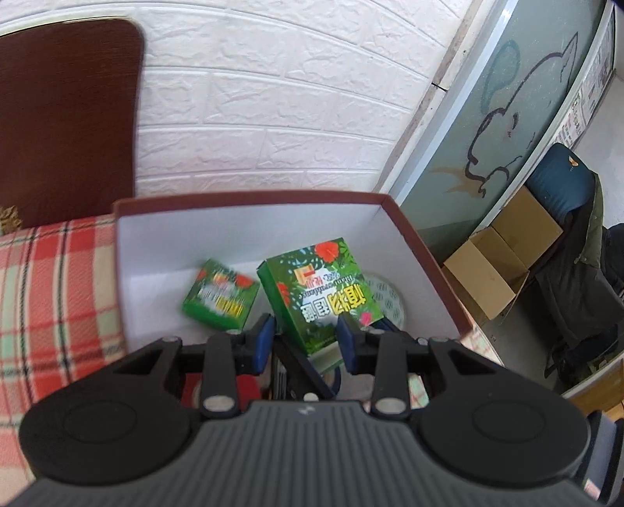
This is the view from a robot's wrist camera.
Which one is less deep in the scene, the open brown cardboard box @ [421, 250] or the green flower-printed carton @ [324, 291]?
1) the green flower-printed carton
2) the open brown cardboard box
1)
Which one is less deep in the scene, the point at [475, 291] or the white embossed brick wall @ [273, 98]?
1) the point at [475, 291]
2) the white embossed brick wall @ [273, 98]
2)
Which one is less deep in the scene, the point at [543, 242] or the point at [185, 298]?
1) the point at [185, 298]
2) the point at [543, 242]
1)
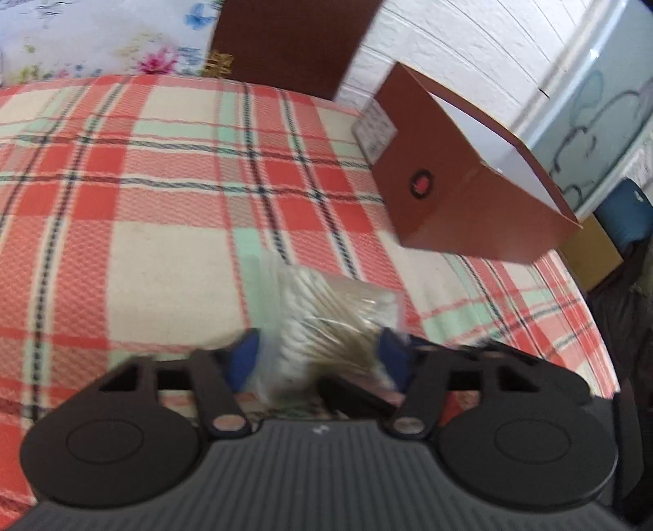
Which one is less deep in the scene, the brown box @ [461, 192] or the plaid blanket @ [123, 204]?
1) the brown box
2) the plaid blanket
2)
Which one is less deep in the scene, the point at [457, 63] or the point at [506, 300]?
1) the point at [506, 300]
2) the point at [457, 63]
1)
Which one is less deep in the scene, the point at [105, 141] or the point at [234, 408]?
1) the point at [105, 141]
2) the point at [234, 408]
2)
